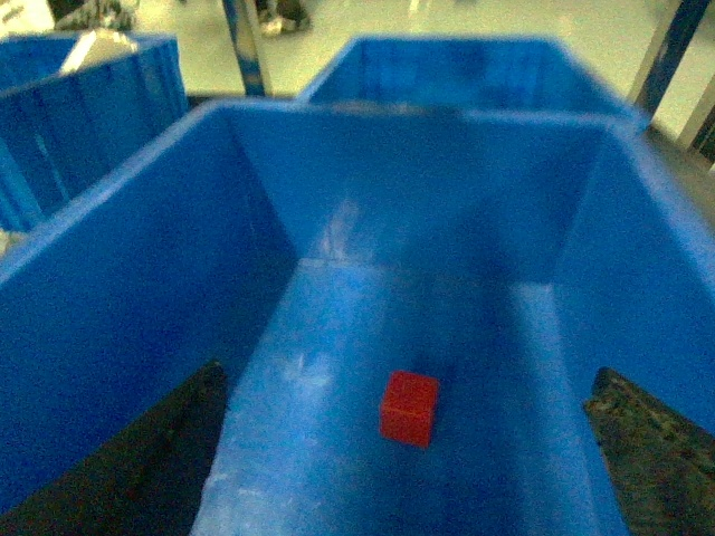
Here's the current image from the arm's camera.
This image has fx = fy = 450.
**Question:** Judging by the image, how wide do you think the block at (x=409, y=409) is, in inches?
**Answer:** Around 1.4 in

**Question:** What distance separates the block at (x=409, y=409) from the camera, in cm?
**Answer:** Around 30.1 cm

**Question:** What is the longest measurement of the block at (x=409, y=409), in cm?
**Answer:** Around 5.2 cm

